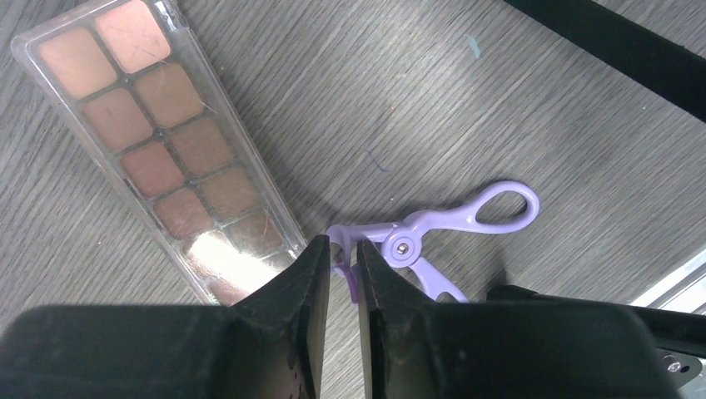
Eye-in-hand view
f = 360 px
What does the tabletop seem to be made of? Grey wood or wood-look laminate
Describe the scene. A camera looks down at a grey wood-grain surface holding a clear-cased makeup palette and a purple eyelash curler. Black gripper fingers reach in from the bottom, close to the curler. Part of a black strip crosses the upper right corner, and something pale shows at the lower right edge.
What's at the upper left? It's a makeup palette with two rows of pinkish and brown shades in a clear case.
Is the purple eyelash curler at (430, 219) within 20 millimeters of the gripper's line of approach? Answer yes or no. no
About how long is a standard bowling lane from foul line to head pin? It's 60 feet, or about 18.3 metres.
